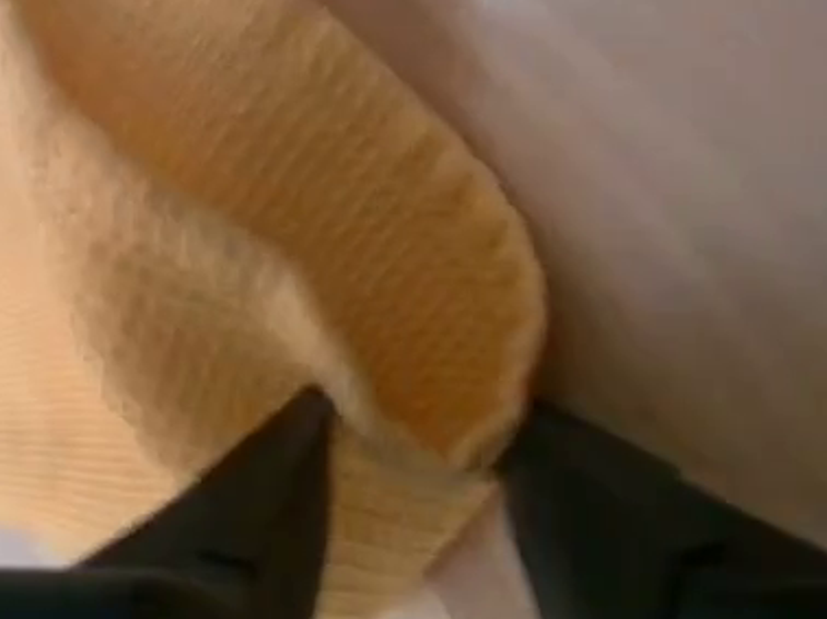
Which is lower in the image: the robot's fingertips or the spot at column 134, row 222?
The robot's fingertips
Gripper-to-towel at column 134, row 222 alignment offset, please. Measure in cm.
5.2 centimetres left; 2.4 centimetres up
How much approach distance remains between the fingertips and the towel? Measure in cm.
Roughly 4.0 centimetres
